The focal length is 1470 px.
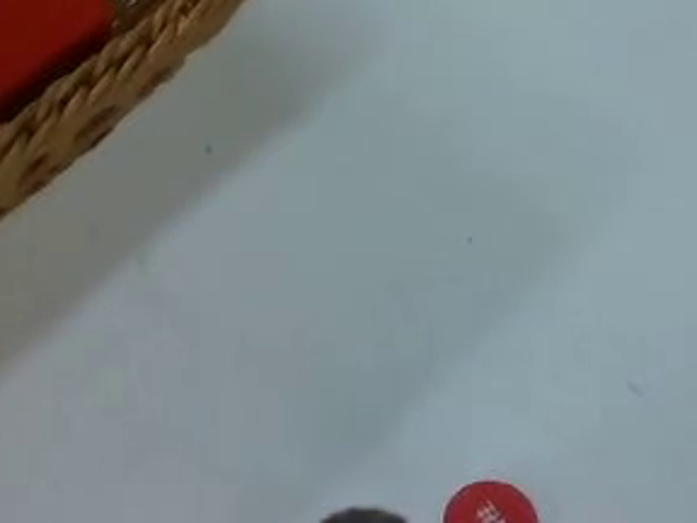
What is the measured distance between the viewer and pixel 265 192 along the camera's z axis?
593 millimetres

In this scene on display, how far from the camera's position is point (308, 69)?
633 mm

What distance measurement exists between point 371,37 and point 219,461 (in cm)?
21.5

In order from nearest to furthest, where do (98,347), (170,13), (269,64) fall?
1. (170,13)
2. (98,347)
3. (269,64)

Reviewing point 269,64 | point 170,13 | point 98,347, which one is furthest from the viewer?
point 269,64

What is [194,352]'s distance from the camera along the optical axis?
0.550m

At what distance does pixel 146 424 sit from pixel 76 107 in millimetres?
126

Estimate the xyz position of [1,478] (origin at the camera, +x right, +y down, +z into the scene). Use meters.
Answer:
(-0.122, 0.076, 0.517)

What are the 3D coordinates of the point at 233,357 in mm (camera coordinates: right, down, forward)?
(-43, 36, 549)

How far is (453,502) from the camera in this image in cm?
45.3

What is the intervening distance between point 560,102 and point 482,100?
0.106 ft

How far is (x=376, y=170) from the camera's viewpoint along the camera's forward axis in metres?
0.602

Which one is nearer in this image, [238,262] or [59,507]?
[59,507]

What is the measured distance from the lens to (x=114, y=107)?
1.622 ft

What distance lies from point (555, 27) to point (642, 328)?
0.513 ft

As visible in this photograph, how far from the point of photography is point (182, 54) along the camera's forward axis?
49.8cm

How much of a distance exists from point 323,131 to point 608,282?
0.132 m

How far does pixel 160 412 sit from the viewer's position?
1.754 feet

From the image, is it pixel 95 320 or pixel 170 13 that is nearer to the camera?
pixel 170 13

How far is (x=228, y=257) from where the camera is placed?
574 millimetres

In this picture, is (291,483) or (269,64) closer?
(291,483)

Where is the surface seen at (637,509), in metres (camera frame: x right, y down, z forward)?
(0.099, 0.086, 0.520)

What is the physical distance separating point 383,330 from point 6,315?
143 millimetres
